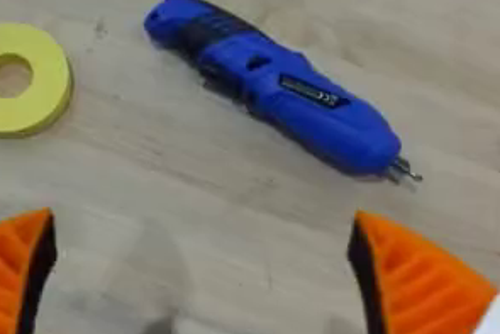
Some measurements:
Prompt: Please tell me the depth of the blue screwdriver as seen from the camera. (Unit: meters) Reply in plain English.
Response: 0.427 metres.

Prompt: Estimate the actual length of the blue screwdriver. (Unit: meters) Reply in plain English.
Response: Somewhere around 0.219 metres.

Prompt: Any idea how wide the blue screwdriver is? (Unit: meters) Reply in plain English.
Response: 0.051 metres, roughly.

